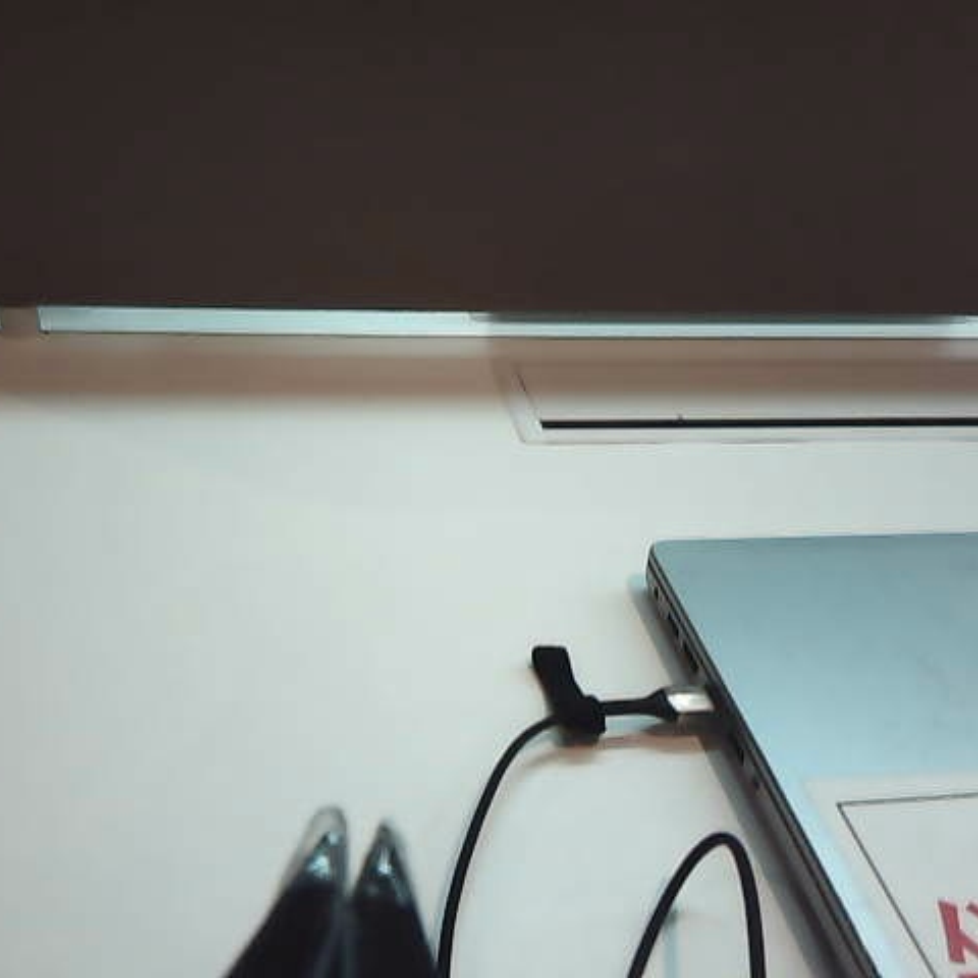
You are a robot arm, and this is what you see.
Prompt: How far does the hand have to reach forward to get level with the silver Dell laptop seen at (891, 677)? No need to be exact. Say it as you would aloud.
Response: One hundred ninety-one millimetres

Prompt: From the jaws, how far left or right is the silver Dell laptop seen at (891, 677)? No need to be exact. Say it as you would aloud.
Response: Right one hundred sixty-four millimetres

